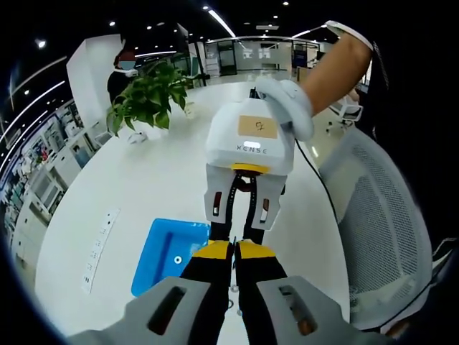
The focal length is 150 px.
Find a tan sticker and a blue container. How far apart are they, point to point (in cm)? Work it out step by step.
Tan sticker: at (252, 126), depth ≈ 9.4 cm
Blue container: at (173, 241), depth ≈ 27.9 cm
Difference in the image plane ≈ 22.1 cm
Depth difference = 27.9 − 9.4 = 18.5 cm
Straight-line distance = √(difference in the image plane² + depth difference²) = √(22.1² + 18.5²) = 28.8 cm
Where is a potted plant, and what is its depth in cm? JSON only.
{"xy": [142, 104], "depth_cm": 46.2}
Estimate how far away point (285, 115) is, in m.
0.10
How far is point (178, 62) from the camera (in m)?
4.51
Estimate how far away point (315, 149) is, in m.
1.70
